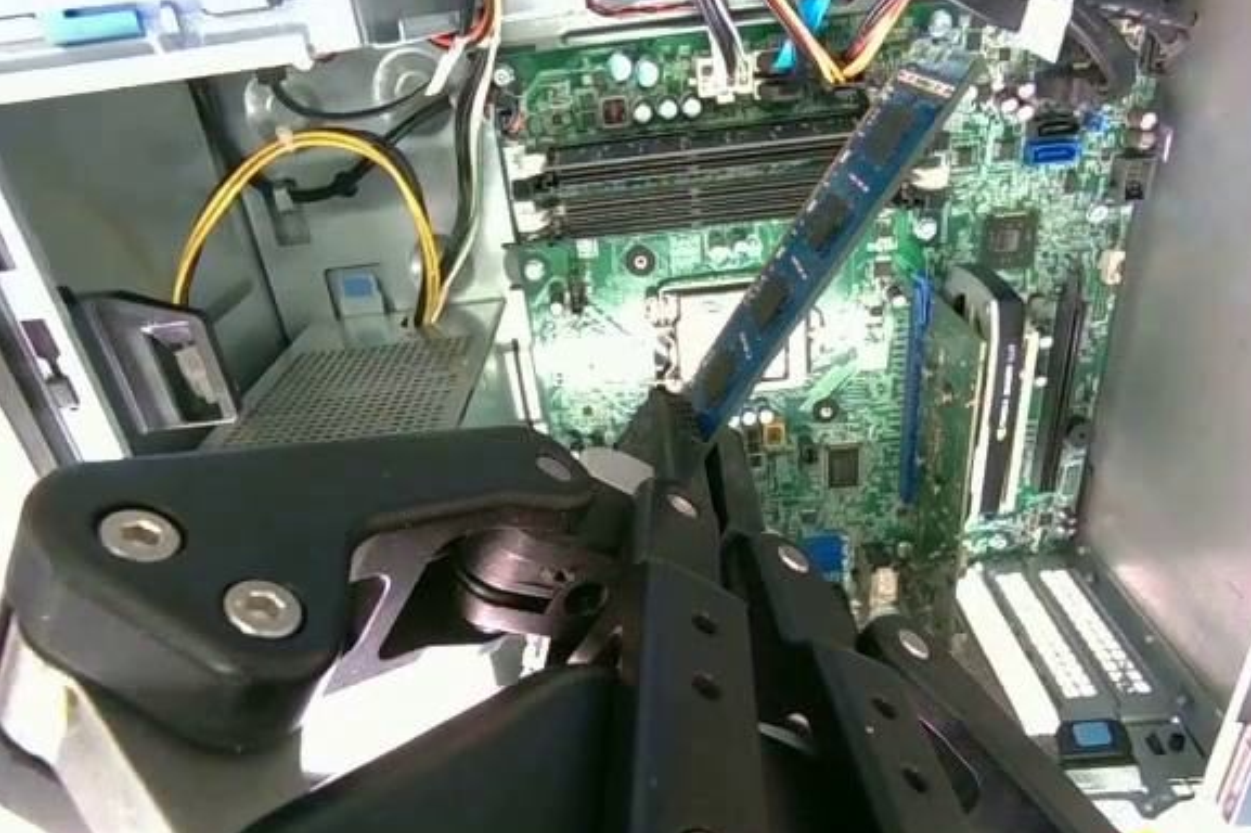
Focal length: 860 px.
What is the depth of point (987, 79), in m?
0.308
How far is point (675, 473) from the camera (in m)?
0.140
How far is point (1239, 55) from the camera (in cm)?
27.0
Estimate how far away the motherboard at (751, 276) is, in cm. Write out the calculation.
Real size: about 25.5 cm
Edge pixels: (514, 221), (1105, 359)
Apparent size = sqrt((1105 - 514)^2 + (359 - 221)^2) = 607 px
Distance from the camera = focal length * real size / apparent size = 860 * 25.5 / 607 = 36.1 cm
